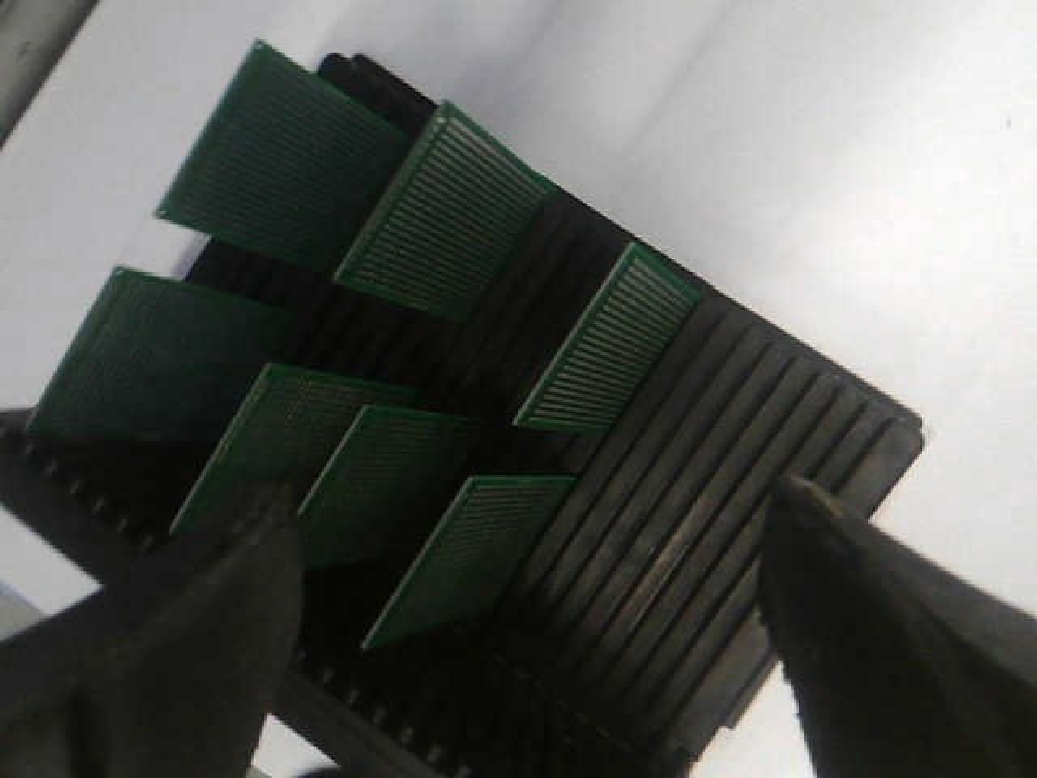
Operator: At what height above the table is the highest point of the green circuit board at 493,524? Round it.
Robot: 4 inches
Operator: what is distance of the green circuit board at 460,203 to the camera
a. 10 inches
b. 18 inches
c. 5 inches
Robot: a
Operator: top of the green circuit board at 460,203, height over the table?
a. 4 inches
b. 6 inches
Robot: a
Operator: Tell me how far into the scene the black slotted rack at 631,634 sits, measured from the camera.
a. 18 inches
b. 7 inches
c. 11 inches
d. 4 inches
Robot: c
